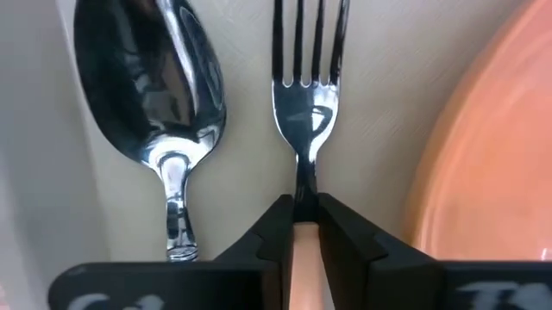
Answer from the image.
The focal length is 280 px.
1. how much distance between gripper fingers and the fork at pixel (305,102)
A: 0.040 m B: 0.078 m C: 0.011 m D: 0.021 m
A: 0.040 m
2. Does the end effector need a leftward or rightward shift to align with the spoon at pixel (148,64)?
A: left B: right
A: left
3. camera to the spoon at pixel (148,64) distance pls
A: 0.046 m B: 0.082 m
B: 0.082 m
